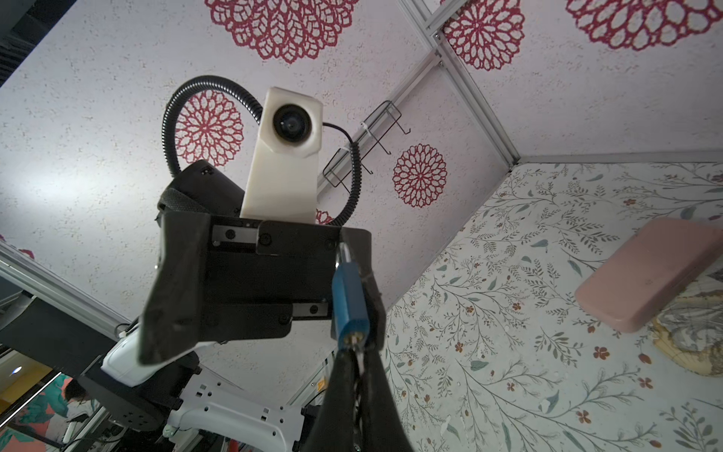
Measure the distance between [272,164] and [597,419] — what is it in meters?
0.44

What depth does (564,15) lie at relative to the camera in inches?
17.02

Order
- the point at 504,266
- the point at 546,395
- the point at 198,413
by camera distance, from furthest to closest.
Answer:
the point at 504,266 → the point at 198,413 → the point at 546,395

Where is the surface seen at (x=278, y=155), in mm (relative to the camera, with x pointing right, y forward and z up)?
(-50, 156, 37)

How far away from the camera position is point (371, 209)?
72.1 centimetres

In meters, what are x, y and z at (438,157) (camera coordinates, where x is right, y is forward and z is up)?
(0.233, 0.740, 0.172)

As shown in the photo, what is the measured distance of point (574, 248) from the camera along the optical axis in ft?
1.47

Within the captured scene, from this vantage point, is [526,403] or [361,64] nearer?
[526,403]

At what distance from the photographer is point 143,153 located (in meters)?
0.57

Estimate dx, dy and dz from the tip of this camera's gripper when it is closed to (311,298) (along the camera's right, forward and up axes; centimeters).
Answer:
(-3.2, 8.2, -0.1)

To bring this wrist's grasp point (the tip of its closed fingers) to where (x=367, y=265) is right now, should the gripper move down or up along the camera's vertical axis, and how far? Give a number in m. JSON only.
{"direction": "up", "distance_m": 0.028}

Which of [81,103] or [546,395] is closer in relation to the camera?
[546,395]

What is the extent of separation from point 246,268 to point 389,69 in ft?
2.16

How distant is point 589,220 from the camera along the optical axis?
0.46m

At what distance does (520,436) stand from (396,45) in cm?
77.4

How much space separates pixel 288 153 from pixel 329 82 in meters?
0.56

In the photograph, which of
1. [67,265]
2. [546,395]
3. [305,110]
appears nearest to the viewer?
[305,110]

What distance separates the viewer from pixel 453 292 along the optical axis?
58.1 centimetres

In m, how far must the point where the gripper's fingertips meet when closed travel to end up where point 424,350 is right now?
0.51

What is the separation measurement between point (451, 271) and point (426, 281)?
0.07 metres

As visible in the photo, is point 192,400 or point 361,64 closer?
point 192,400

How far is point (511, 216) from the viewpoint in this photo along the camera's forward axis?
60.7cm

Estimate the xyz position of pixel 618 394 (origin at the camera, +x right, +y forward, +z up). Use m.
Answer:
(0.306, 0.298, -0.193)

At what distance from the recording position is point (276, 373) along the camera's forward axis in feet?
2.43

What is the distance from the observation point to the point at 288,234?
16.1 centimetres

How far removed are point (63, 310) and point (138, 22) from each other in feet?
2.05

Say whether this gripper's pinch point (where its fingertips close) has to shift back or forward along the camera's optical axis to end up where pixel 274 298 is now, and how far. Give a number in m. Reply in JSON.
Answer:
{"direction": "forward", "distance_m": 0.073}
